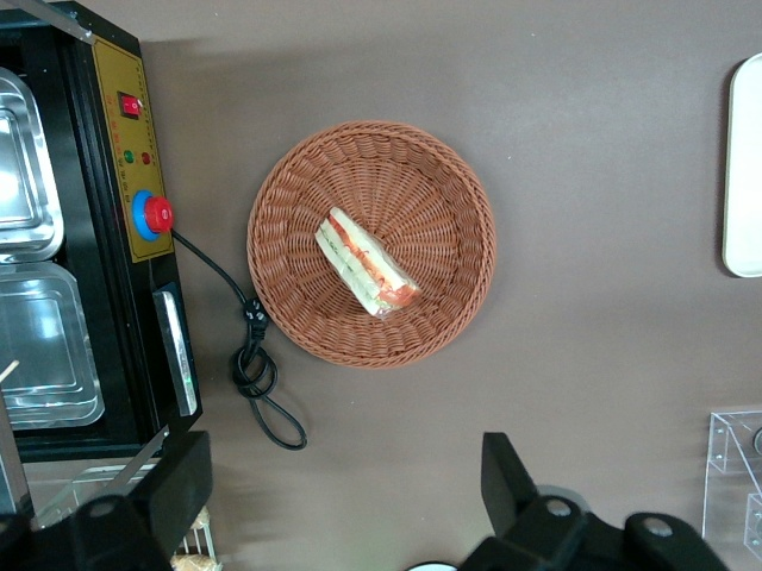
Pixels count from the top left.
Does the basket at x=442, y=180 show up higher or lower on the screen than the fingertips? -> The basket at x=442, y=180 is higher in the image.
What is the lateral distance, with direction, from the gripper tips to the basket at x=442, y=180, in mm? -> The horizontal offset in the image from the tool tip to the basket at x=442, y=180 is 83 millimeters to the right.
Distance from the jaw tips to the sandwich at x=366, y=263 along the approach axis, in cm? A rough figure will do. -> The remaining forward travel before the fingers are even with the sandwich at x=366, y=263 is 35 centimeters.
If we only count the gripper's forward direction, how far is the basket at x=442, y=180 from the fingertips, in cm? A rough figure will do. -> Projected onto the approach axis, the distance from the fingertips to the basket at x=442, y=180 comes to 41 centimeters.
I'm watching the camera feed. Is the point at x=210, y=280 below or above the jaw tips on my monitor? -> In the photo, the point at x=210, y=280 is above the jaw tips.
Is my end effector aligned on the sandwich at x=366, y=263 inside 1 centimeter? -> No
